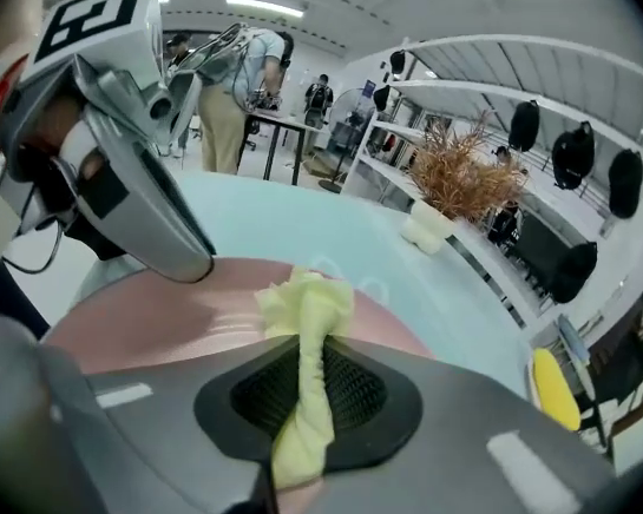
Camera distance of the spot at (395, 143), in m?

4.299 metres

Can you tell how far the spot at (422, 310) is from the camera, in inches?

7.9 inches

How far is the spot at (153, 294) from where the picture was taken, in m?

0.081 metres

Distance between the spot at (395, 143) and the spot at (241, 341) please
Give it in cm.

574.7 centimetres

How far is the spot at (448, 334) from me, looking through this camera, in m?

0.186 metres

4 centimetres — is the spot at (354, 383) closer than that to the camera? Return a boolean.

False

